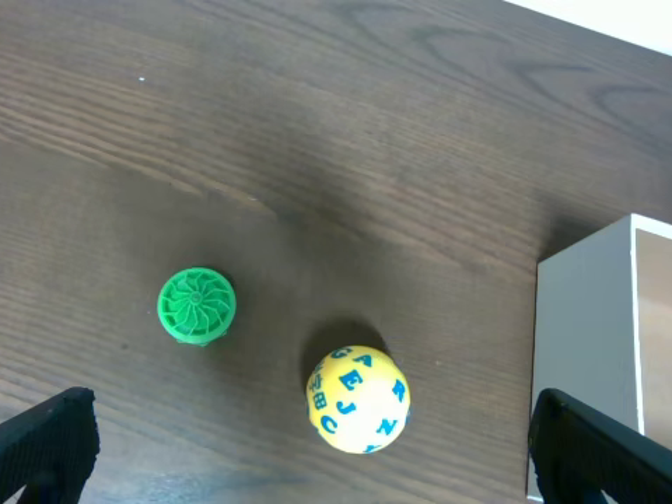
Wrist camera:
depth from camera for point (x=534, y=315)
(in cm) Leave out the unit.
Answer:
39
Pick the farther one: point (x=606, y=189) or point (x=157, y=142).
Answer:
point (x=606, y=189)
How far are point (x=157, y=142) and point (x=534, y=315) from each other, in cm? Leave out the unit.
Answer:
34
Give me the range from the camera to point (x=252, y=296). (in cm) Leave out the unit.
Answer:
34
How far does the camera sit from point (x=230, y=87), in cm? Leave out the unit.
Answer:
40
Find the distance between point (x=101, y=49) and the camera. (in cm) Leave out the unit.
Answer:
39
